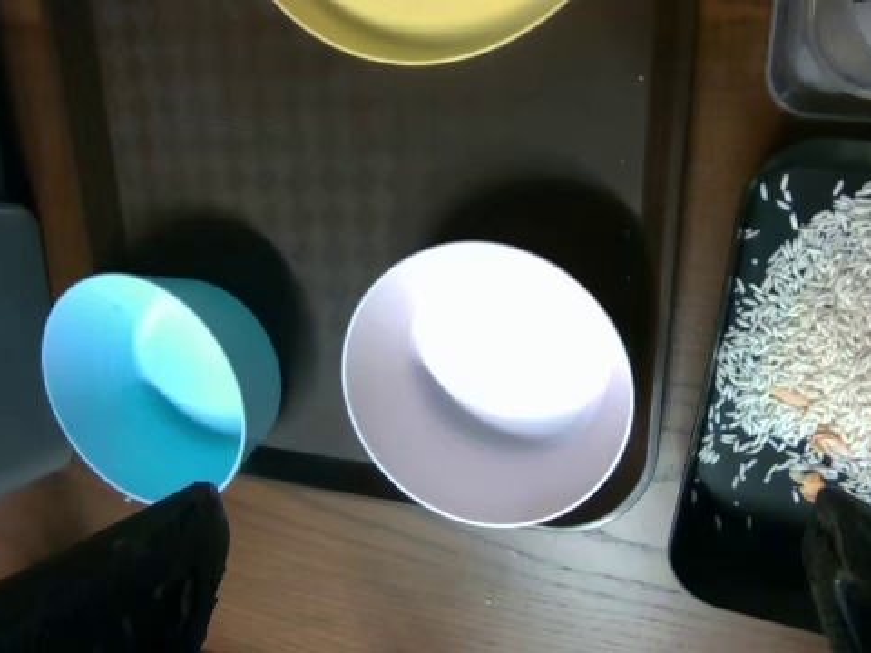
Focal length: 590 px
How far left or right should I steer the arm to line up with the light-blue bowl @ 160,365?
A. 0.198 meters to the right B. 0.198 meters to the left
B. 0.198 meters to the left
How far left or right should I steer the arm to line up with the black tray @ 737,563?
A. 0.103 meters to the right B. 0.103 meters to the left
A. 0.103 meters to the right
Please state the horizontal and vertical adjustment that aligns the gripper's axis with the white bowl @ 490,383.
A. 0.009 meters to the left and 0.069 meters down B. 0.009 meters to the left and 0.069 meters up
A. 0.009 meters to the left and 0.069 meters down
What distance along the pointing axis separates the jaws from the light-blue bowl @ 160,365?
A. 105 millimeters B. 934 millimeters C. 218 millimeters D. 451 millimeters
C. 218 millimeters
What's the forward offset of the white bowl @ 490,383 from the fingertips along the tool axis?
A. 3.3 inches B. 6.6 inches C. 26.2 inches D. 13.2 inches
B. 6.6 inches
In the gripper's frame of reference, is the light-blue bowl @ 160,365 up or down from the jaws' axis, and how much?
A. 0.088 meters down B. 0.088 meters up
A. 0.088 meters down
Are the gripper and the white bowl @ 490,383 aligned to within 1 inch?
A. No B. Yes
A. No
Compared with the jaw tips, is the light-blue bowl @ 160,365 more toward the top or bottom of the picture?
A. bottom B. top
B. top
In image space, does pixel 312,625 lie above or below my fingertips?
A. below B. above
A. below
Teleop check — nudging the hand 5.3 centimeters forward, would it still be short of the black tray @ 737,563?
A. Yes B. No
A. Yes
